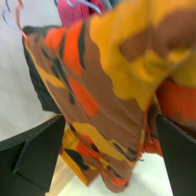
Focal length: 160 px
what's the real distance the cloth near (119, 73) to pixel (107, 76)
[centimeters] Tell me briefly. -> Roughly 1.3 centimeters in a straight line.
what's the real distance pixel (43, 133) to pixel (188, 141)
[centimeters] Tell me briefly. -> Roughly 8.8 centimeters in a straight line.
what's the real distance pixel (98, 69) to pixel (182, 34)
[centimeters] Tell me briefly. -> Roughly 7.0 centimeters in a straight line.
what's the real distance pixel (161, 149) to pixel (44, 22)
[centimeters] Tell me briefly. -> Roughly 62.3 centimeters in a straight line.
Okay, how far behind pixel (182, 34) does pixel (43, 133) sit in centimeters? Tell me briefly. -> Something like 2.6 centimeters.
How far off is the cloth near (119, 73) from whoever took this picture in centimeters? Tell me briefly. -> Depth: 12.0 centimeters.
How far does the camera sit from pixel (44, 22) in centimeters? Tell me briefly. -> Estimated at 60.1 centimeters.
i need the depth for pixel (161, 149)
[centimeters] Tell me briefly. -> 12.8 centimeters, roughly.
